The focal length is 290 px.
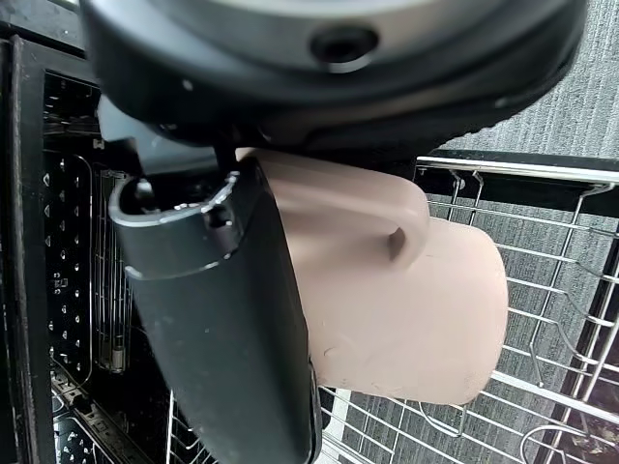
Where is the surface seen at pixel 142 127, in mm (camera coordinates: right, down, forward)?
(-31, -21, 54)

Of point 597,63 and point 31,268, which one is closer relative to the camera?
point 31,268

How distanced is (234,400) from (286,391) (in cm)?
1.2

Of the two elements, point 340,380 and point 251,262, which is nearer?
point 251,262

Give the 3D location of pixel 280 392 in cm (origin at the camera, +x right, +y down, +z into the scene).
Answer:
(-0.7, 3.5, 6.7)

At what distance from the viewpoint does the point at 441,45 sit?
45mm

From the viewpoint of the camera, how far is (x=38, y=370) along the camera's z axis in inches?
6.71

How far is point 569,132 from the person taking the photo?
497 millimetres

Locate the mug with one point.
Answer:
[416, 319]

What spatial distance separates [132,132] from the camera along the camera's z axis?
0.177ft

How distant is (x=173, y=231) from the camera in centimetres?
4.9

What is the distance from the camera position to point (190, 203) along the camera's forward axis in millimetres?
55

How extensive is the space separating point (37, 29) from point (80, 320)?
43.8cm

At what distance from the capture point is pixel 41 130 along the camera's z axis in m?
0.148

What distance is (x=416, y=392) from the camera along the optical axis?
0.367 feet

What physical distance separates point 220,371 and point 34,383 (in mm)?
190

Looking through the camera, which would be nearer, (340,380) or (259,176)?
(259,176)

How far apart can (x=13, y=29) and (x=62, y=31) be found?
0.067ft
